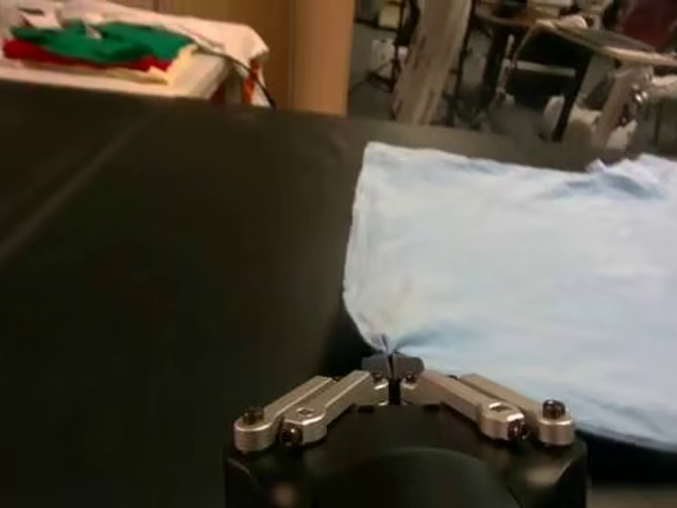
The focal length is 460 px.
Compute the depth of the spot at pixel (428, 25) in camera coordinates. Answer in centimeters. 269.8 cm
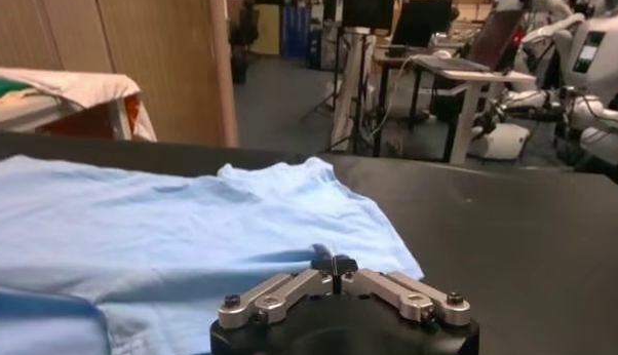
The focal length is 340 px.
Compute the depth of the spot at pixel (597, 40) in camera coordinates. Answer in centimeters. 142.4 cm
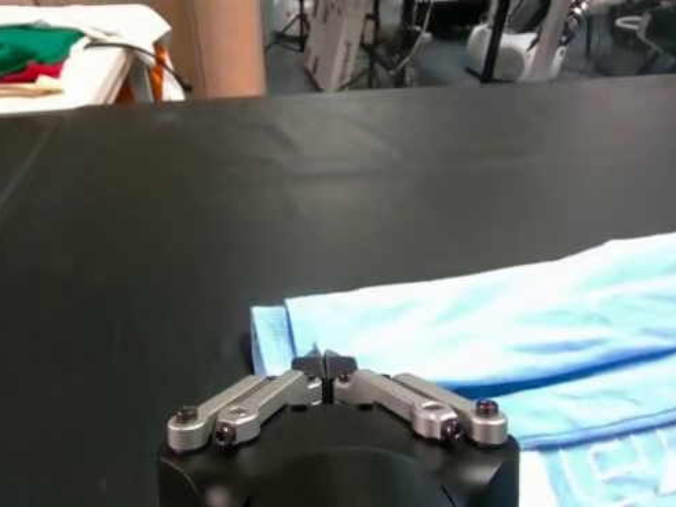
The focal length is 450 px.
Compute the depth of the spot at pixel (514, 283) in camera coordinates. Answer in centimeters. 28.8 cm
